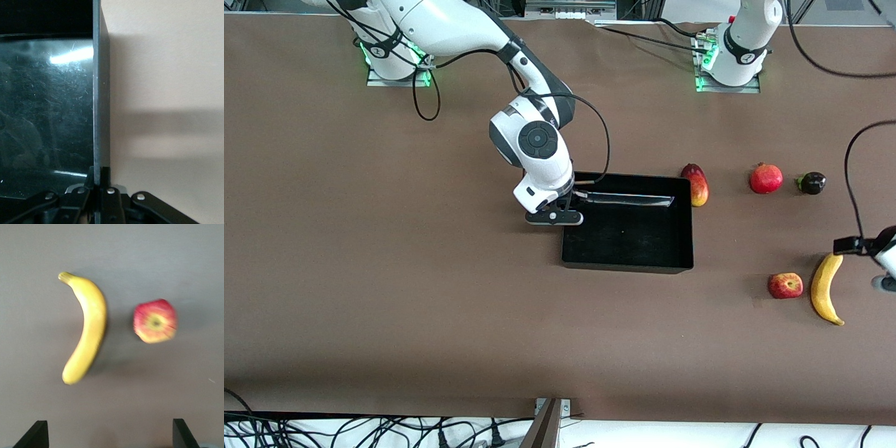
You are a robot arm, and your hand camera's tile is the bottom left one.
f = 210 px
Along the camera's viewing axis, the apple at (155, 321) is 30.4 cm out.
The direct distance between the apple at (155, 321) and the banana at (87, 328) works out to 11.2 cm.
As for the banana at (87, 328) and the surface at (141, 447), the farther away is the surface at (141, 447).
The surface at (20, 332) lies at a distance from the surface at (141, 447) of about 32.2 cm.
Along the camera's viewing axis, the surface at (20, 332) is 39.0 cm out.
